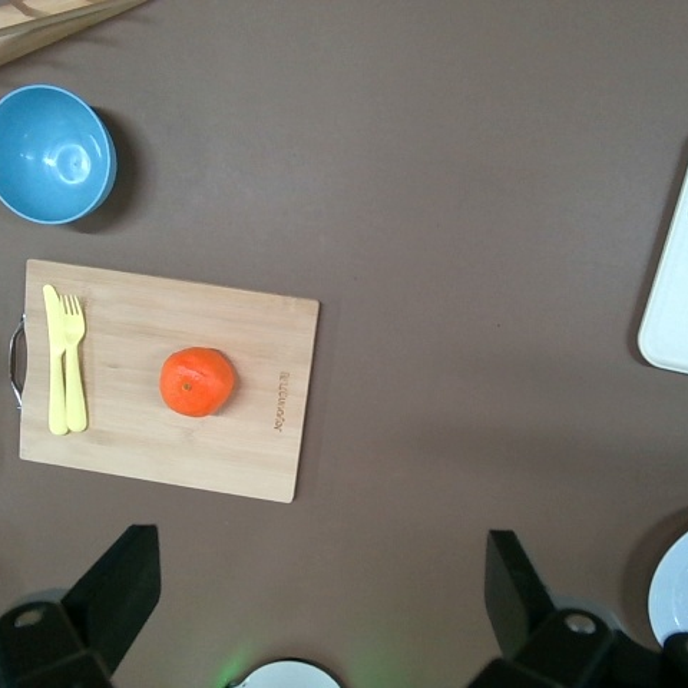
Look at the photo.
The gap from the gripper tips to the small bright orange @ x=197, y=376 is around 44.0 cm.
